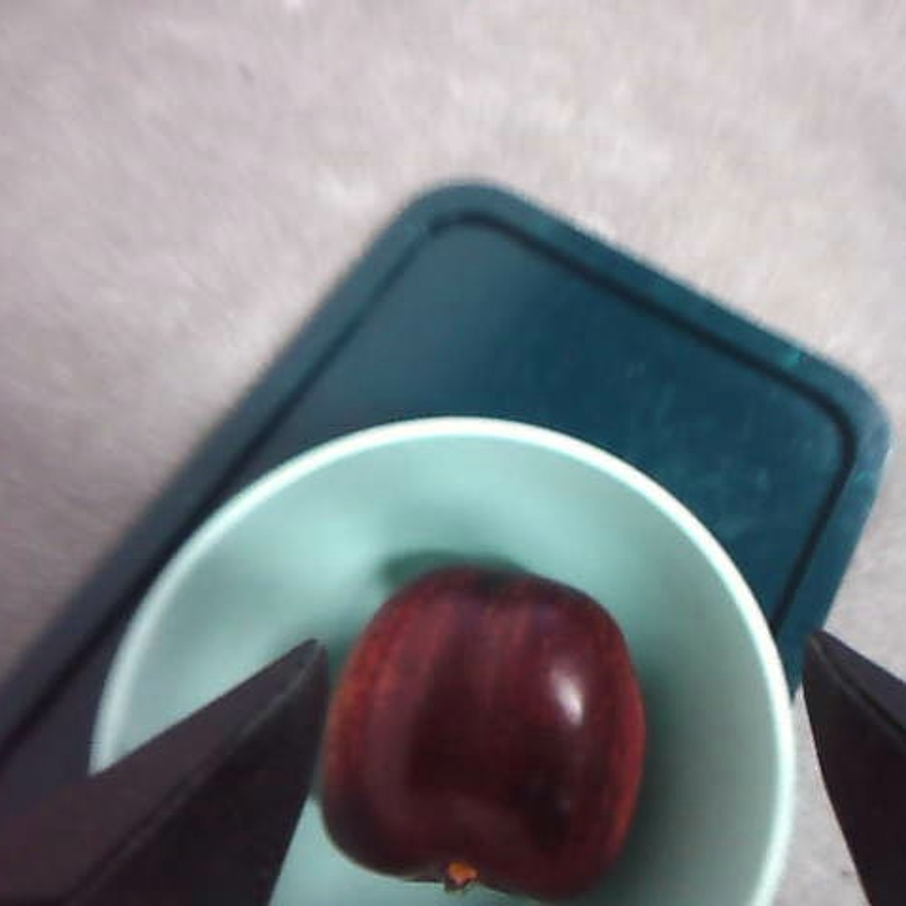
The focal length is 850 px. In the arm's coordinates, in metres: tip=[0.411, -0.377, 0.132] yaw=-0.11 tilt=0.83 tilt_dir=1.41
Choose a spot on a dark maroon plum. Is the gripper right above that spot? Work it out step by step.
Dark maroon plum: at (484, 731)
Going straight down, the gripper lands at: (561, 717)
Error right in the image ≈ -0.015 m
Error up in the image ≈ -0.003 m
Image right, in the arm's axes = (cos(yaw), sin(yaw)) = (cos(-0.11), sin(-0.11)) = (0.994, -0.110)
Image up, in the arm's axes = (-sin(yaw), cos(yaw)) = (0.110, 0.994)
Move = error right × image right + error up × image up = -0.015 × (0.994, -0.110) + (-0.003) × (0.110, 0.994) = (-0.015, -0.001) m
New position = tip + move = (0.411, -0.377) + (-0.015, -0.001) = (0.396, -0.378) m
Length of the move = √((-0.015)² + (-0.001)²) = 0.015 m
Lined up (within 0.02 m)? 0.015 < 0.02, so yes
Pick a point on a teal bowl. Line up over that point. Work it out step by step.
Teal bowl: at (706, 623)
Going straight down, the gripper lands at: (561, 717)
Error right in the image ≈ 0.032 m
Error up in the image ≈ 0.021 m
Image right, in the arm's axes = (cos(yaw), sin(yaw)) = (cos(-0.11), sin(-0.11)) = (0.994, -0.110)
Image up, in the arm's axes = (-sin(yaw), cos(yaw)) = (0.110, 0.994)
Move = error right × image right + error up × image up = 0.032 × (0.994, -0.110) + 0.021 × (0.110, 0.994) = (0.034, 0.017) m
New position = tip + move = (0.411, -0.377) + (0.034, 0.017) = (0.445, -0.360) m
Length of the move = √(0.034² + 0.017²) = 0.038 m
Lined up already (within 0.02 m)? 0.038 ≥ 0.02, so no
